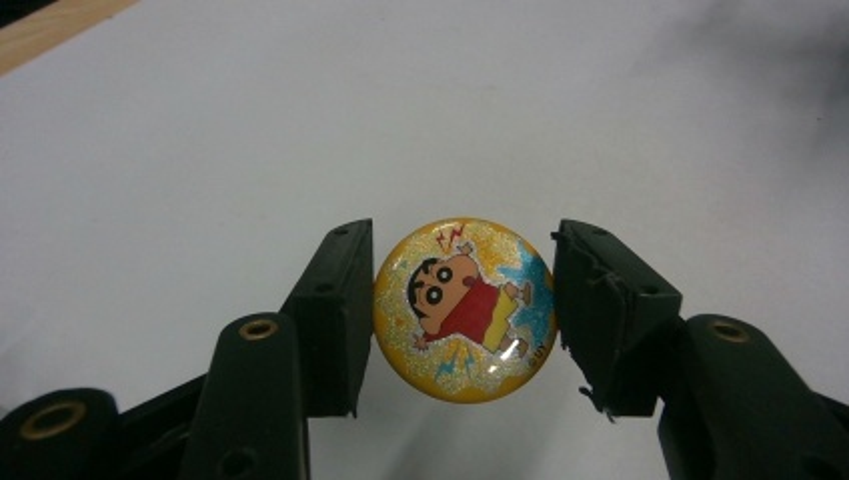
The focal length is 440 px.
[INFO] the round badge breadth: 3.6 cm
